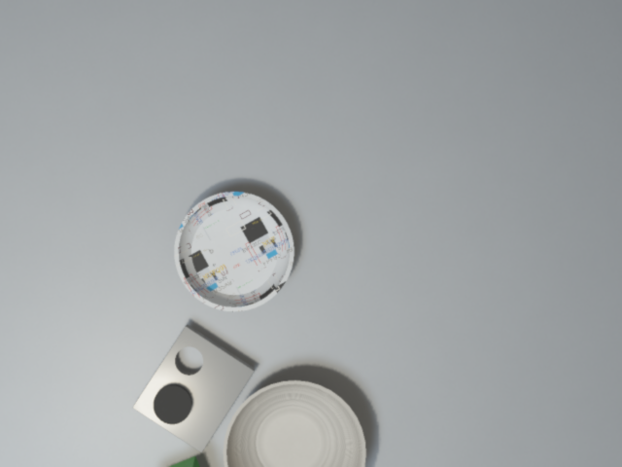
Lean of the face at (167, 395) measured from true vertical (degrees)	90
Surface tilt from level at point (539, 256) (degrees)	0
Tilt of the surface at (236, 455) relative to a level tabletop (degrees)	56
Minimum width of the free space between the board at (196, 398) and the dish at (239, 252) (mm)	29
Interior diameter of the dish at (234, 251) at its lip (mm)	103
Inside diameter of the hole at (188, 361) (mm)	26
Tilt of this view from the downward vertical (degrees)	5
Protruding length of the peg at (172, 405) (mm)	9
